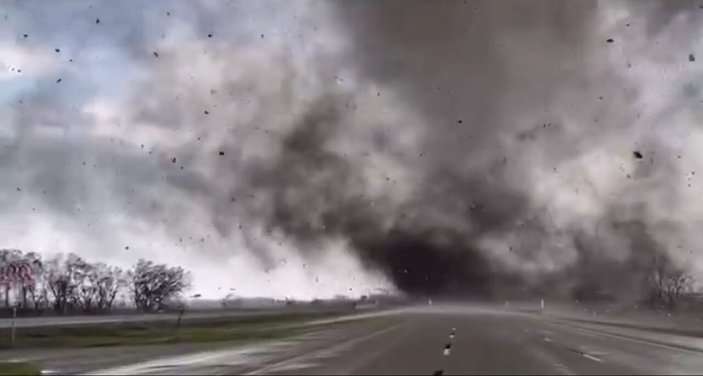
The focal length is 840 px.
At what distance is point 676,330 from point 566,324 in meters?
13.7

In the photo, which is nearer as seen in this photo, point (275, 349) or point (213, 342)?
point (275, 349)

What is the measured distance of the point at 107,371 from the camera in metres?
24.4

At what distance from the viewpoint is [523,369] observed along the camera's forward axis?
22.8 meters

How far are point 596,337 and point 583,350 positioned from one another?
12063 mm

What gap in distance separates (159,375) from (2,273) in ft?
44.9

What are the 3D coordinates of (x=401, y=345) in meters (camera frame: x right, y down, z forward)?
(2.09, 6.63, 35.22)

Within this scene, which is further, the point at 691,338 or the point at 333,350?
the point at 691,338

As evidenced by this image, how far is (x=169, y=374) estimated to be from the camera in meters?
22.9

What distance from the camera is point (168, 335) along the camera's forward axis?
168ft

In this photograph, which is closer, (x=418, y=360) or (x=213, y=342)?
(x=418, y=360)

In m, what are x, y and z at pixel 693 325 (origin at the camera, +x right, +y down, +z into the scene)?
(26.04, 10.44, 63.66)

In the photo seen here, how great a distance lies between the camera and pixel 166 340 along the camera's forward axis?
45719 mm

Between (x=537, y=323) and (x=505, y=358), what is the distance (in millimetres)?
41928

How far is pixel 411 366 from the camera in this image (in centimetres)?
2339

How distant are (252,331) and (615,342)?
85.1ft

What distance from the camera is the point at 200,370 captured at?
24219 mm

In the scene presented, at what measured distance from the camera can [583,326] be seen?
198 ft

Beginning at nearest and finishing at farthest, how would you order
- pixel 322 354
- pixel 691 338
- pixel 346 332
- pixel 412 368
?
pixel 412 368, pixel 322 354, pixel 691 338, pixel 346 332

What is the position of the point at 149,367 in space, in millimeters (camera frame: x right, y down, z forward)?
(-6225, 5539, 25812)

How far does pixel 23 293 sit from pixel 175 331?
44.6ft

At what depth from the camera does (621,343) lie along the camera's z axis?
124 ft

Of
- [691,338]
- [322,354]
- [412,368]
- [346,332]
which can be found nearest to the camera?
[412,368]
